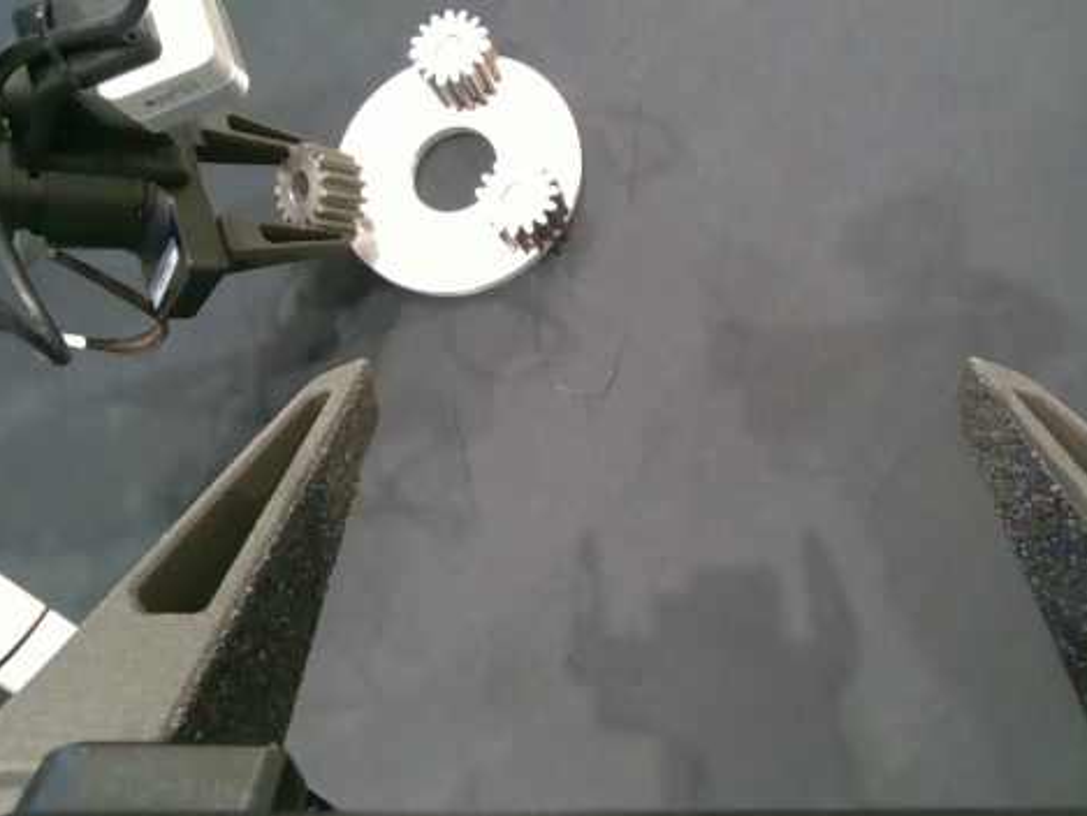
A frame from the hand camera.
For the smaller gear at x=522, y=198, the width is 38 millimetres.
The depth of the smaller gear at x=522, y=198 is 372 millimetres.
